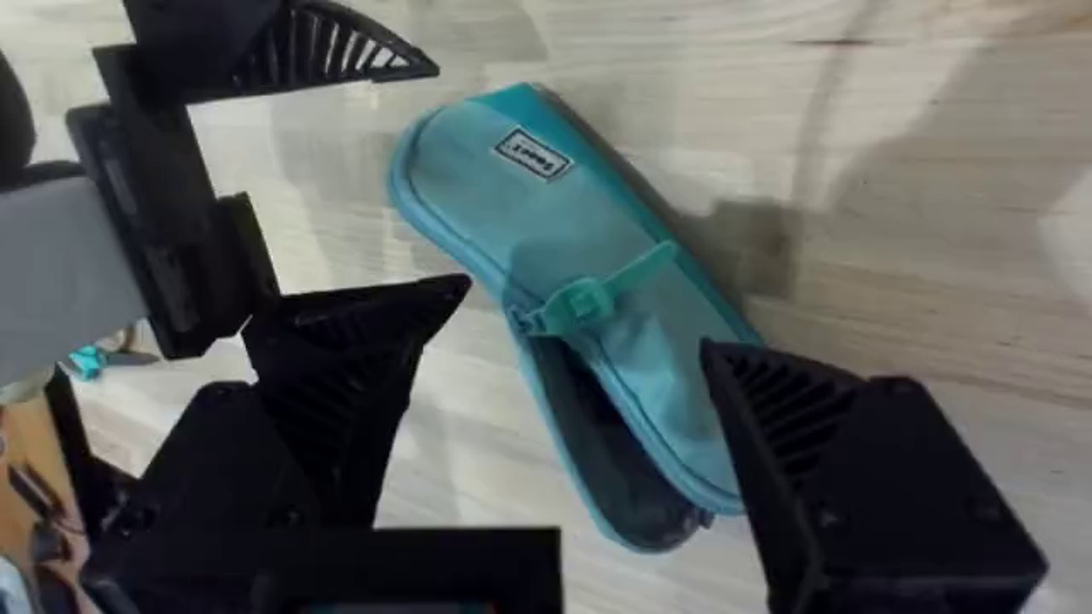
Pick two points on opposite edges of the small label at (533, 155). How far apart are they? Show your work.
Physical span ≈ 3.2 cm
Edges: (505, 138), (561, 173)
Span in pixels = √((561 − 505)² + (173 − 138)²) = 66 px
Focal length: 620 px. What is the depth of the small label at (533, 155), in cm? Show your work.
Distance = focal length × physical span ÷ span in pixels = 620 × 3.2 ÷ 66 = 30.1 cm
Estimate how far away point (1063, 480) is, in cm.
25.4
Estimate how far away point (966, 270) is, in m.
0.250
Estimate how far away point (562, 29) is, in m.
0.306
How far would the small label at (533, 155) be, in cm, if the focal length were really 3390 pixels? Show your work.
Distance = focal length × physical span ÷ span in pixels = 3390 × 3.2 ÷ 66 = 164.4 cm
